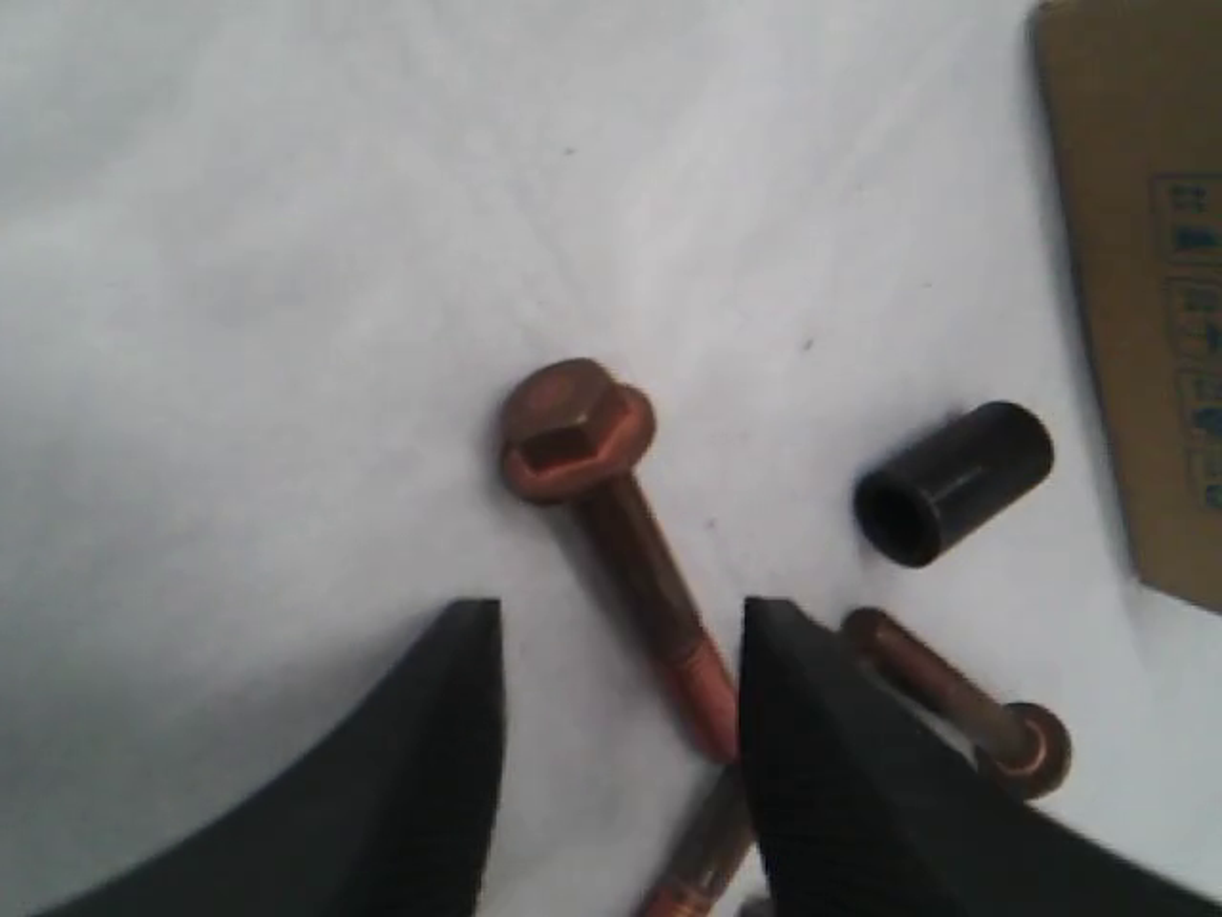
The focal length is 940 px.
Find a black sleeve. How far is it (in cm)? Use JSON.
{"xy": [953, 482], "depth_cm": 14.5}
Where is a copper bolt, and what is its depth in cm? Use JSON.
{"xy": [608, 470], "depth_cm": 10.4}
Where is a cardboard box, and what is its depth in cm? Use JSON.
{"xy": [1146, 287], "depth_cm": 16.2}
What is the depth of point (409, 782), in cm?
7.7
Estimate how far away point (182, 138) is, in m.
0.087
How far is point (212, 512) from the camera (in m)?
0.095
